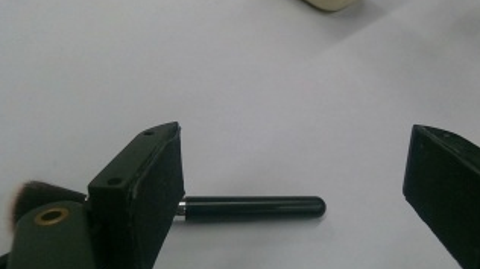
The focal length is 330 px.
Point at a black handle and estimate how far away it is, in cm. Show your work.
Location: (204, 207)
Endpoints: (186, 208), (325, 208)
Size in the image = 325 - 186 = 139 px
Physical size: about 7.4 cm
Distance = focal length * physical size / size in the image = 330 * 7.4 / 139 = 17.6 cm
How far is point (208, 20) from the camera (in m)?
0.277
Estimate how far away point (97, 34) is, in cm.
24.3
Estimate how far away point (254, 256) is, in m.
0.166
